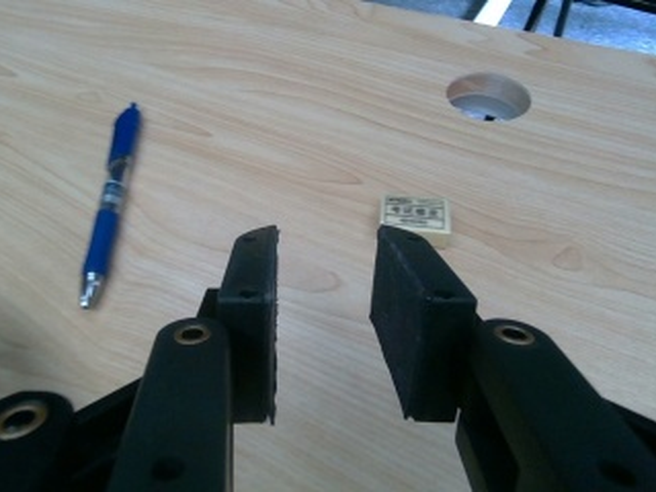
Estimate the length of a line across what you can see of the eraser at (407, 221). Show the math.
Actual span ~ 3.2 cm
Edges: (379, 220), (449, 223)
Apparent span = sqrt((449 - 379)**2 + (223 - 220)**2) = 70 px
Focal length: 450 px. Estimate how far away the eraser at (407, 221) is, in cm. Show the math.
Depth = focal length * actual span / apparent span = 450 * 3.2 / 70 = 20.6 cm
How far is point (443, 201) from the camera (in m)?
0.212
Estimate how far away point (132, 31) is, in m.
0.358
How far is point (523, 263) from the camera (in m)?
0.204
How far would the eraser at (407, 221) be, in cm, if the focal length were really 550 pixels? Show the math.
Depth = focal length * actual span / apparent span = 550 * 3.2 / 70 = 25.1 cm
